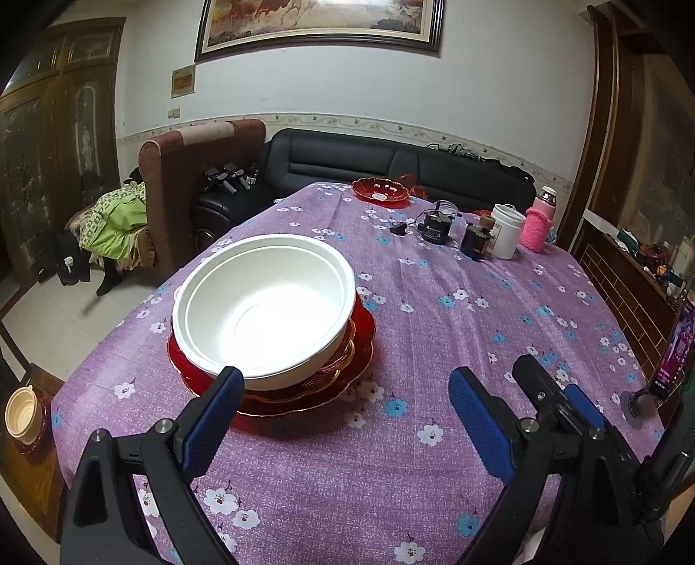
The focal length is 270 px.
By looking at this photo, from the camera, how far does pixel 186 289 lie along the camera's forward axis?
0.203 m

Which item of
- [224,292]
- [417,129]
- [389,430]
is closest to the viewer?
[389,430]

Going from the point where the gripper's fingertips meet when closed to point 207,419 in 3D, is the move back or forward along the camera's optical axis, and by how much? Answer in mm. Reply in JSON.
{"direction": "back", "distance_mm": 58}

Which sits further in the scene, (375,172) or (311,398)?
(375,172)

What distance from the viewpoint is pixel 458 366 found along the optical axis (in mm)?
288

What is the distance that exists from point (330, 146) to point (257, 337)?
1547 millimetres

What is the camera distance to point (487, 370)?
0.929 feet

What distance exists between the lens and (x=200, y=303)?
0.704 ft

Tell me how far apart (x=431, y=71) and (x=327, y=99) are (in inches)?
29.01

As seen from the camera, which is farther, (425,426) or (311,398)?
(425,426)

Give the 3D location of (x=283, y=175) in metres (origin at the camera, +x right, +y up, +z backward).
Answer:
(-0.402, 0.738, -1.539)

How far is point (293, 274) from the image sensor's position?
0.258 m

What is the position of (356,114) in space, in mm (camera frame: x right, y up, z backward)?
(65, 1207, -1514)

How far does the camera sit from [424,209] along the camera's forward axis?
2.289ft

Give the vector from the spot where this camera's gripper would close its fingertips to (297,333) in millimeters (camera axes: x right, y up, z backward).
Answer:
(-46, -2, -111)

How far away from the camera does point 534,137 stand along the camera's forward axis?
1266mm

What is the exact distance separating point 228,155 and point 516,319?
1.643 meters

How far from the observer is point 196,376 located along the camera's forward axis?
0.612ft

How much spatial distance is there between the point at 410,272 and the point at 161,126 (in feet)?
9.184

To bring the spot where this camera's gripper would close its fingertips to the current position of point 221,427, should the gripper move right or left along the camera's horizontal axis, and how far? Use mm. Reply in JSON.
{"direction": "left", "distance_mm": 46}

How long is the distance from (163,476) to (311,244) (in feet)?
0.723

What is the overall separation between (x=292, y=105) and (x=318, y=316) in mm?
1921

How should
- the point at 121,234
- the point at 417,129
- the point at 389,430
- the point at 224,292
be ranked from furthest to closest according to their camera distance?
the point at 417,129
the point at 121,234
the point at 224,292
the point at 389,430

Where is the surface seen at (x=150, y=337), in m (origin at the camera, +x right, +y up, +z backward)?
(-0.230, -0.052, -0.248)

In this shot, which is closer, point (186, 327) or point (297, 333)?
point (186, 327)

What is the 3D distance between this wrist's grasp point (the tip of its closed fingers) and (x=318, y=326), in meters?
0.114

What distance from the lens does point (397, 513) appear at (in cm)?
15.3
